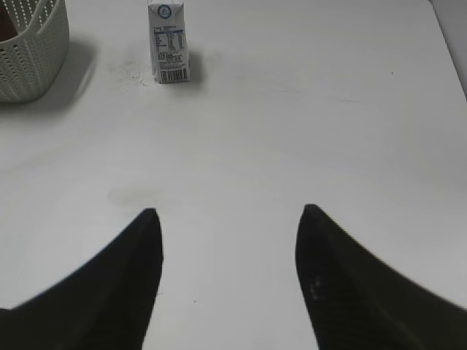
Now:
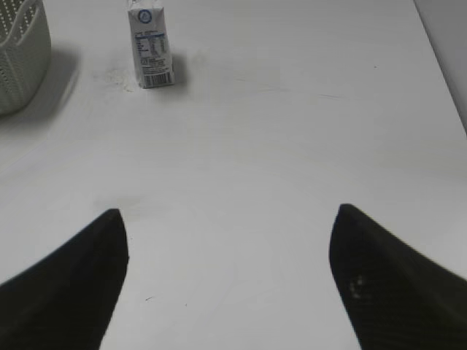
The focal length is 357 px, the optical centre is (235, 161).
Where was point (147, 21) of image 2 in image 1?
[166, 16]
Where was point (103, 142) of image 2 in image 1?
[117, 135]
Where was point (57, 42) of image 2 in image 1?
[75, 33]
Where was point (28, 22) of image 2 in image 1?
[47, 12]
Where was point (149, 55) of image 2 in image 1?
[166, 50]
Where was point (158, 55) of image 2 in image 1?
[176, 51]
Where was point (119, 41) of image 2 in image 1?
[136, 35]
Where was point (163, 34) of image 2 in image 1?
[181, 30]
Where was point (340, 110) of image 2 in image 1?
[355, 114]
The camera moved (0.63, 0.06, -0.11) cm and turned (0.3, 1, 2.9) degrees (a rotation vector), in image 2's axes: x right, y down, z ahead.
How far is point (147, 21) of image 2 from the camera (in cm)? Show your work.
In image 1: (166, 16)
Lens distortion: small
With the camera's turn undone = (166, 16) rotated by (-0.3, -1, -2.9) degrees = (152, 21)
Shift in x = 152 - 147 = 5 px, too small to triangulate
Depth by eye ≈ 36.7 cm
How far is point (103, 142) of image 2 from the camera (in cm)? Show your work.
In image 1: (117, 135)
Lens distortion: small
With the camera's turn undone = (117, 135) rotated by (-0.3, -1, -2.9) degrees = (109, 143)
Shift in x = 109 - 103 = 6 px, too small to triangulate
Depth by eye ≈ 37.9 cm
